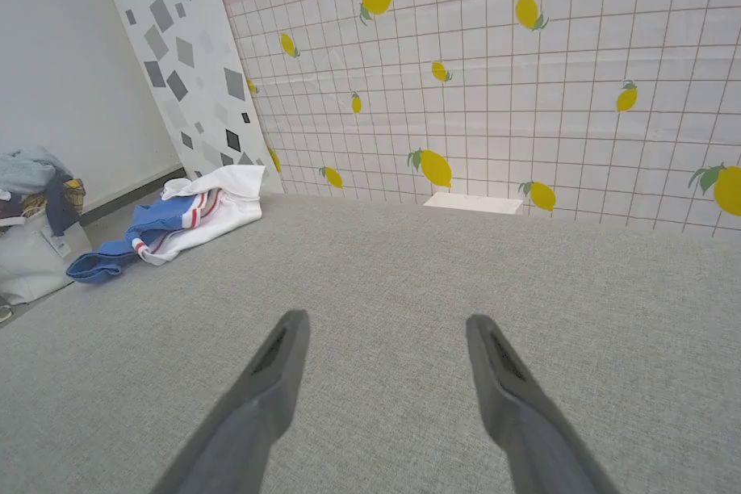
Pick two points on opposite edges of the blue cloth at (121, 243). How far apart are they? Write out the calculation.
True span ≈ 15.9 cm
Edges: (72, 278), (191, 196)
Apparent span = √((191 - 72)² + (278 - 196)²) = 145 px
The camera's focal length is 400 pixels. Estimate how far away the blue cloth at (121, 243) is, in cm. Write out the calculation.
Depth = focal length · true span / apparent span = 400 · 15.9 / 145 = 43.9 cm
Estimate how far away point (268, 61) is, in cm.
106.9
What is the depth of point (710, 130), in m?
0.650
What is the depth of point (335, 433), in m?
0.225
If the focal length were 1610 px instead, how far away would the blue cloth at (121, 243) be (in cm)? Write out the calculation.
Depth = focal length · true span / apparent span = 1610 · 15.9 / 145 = 176.5 cm
